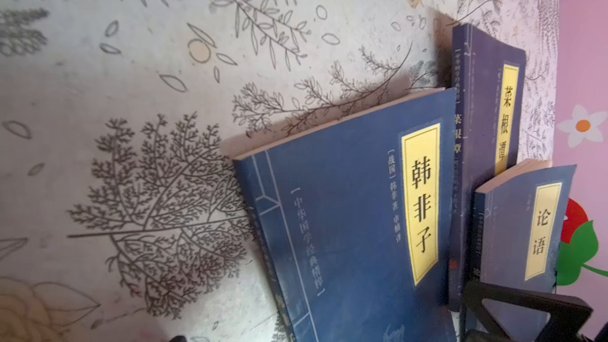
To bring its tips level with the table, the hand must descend four centimetres.
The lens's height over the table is eleven centimetres.
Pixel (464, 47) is two centimetres above the table.
